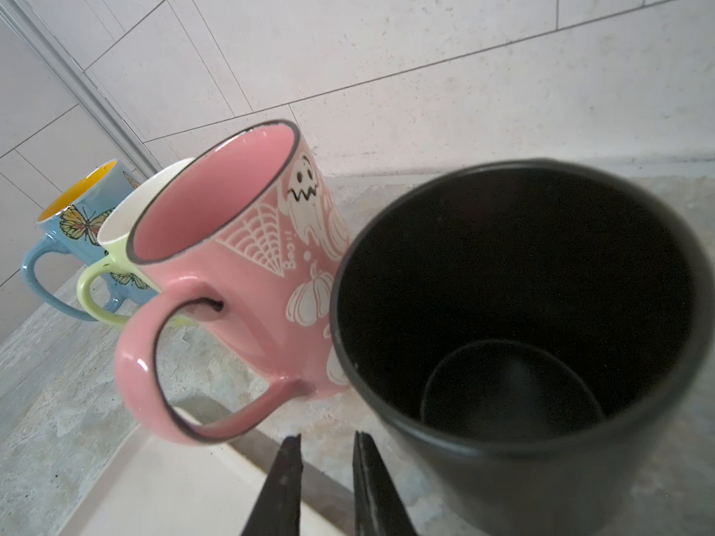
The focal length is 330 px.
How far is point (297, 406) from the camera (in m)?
0.192
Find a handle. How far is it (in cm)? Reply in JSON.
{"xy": [137, 376], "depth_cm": 9.8}
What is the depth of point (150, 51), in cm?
40.8
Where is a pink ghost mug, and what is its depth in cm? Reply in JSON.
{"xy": [241, 237], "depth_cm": 10.9}
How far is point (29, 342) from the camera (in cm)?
43.0
